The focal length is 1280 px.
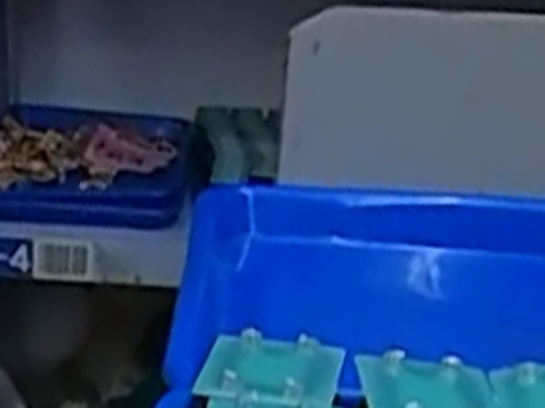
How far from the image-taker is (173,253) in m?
1.40

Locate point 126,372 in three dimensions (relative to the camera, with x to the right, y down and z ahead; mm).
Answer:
(-196, 226, 1701)

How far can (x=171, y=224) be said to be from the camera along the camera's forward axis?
144.3 cm

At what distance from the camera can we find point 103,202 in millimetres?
1455

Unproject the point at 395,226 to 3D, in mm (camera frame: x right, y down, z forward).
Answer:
(67, 13, 702)

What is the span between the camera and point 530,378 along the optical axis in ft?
1.46

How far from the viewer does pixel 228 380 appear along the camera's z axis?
0.41 metres

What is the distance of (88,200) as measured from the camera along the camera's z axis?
1466 millimetres

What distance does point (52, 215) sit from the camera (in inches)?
56.81

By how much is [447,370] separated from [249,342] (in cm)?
6.9

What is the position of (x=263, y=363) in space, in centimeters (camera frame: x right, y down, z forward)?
(-0.3, 5.4, 43.2)

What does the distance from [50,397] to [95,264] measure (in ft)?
1.88

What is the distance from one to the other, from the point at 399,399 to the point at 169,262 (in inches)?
38.83

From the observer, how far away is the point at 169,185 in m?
1.45

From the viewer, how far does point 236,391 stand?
1.347 feet
